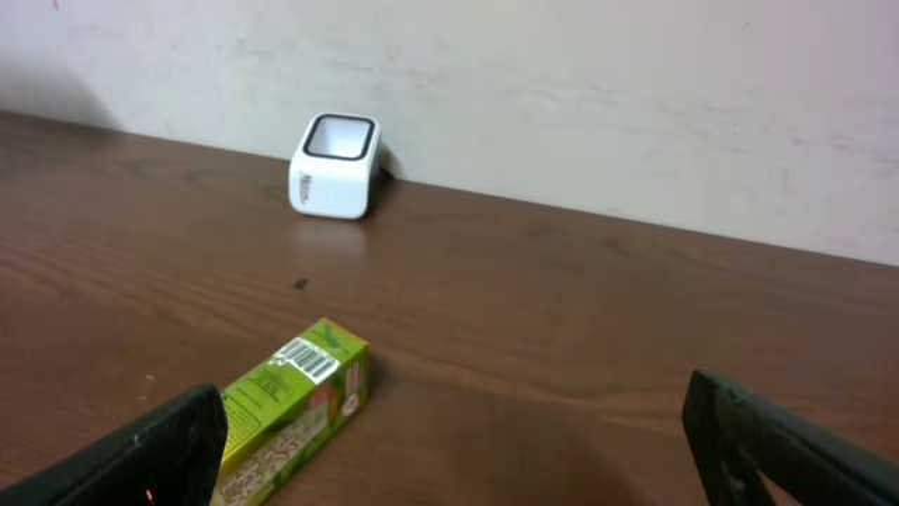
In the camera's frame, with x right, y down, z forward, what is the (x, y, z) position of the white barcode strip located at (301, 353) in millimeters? (-79, 56, 248)
